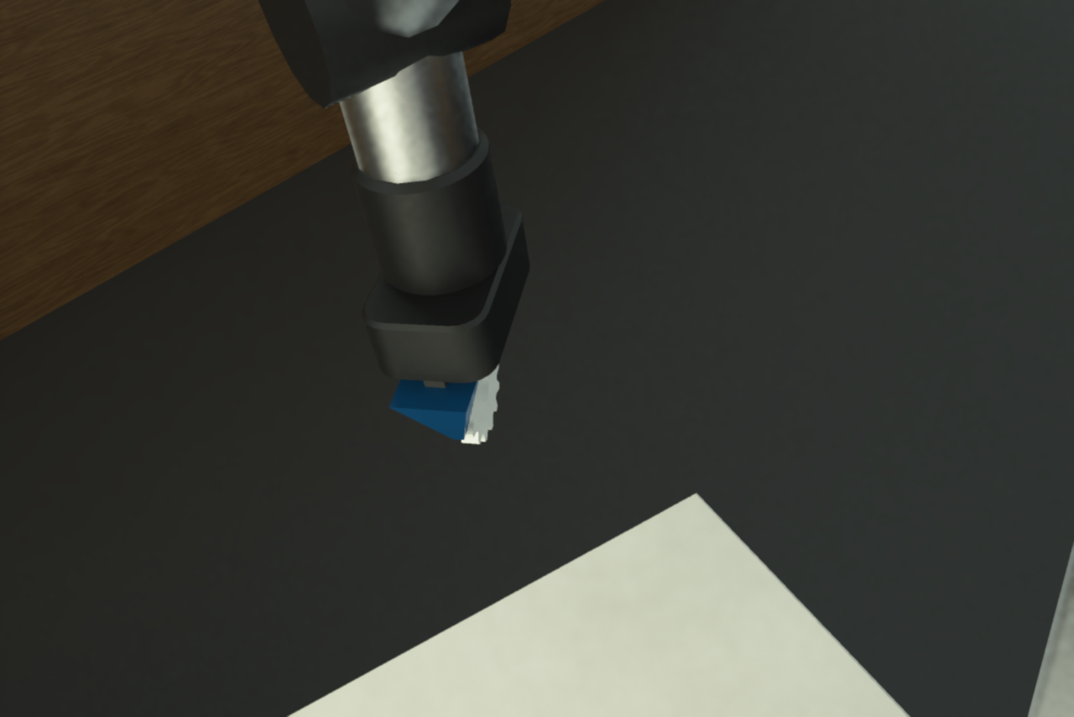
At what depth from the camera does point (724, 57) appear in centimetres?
302.6

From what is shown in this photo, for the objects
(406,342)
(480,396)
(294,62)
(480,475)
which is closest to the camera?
(294,62)

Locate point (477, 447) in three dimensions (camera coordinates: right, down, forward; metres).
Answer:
(-0.117, 0.177, 1.807)

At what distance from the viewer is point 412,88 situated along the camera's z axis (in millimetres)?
340

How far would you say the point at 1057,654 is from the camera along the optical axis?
0.494ft

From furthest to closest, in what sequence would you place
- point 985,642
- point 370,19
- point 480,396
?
1. point 985,642
2. point 480,396
3. point 370,19

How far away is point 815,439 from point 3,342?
6.959 ft

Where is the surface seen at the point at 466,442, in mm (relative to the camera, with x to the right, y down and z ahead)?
(-37, 44, 480)

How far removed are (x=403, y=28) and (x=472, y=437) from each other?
0.222 meters

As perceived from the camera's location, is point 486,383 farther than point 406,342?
Yes

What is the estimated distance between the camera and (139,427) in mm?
2065

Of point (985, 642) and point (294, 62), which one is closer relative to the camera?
point (294, 62)

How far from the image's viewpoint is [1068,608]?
5.68 inches

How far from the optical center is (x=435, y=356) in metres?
0.402

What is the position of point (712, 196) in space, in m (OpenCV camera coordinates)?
(0.456, -0.419, 2.367)

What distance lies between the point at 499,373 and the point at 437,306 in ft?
5.167

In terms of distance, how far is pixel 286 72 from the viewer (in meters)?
2.806

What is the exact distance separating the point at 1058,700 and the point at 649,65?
3.130 meters

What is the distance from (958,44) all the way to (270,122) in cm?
212.0

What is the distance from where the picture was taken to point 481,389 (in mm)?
493

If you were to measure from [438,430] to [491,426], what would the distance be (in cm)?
5.9

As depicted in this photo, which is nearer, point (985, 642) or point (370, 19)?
point (370, 19)

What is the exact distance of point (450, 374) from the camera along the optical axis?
409mm
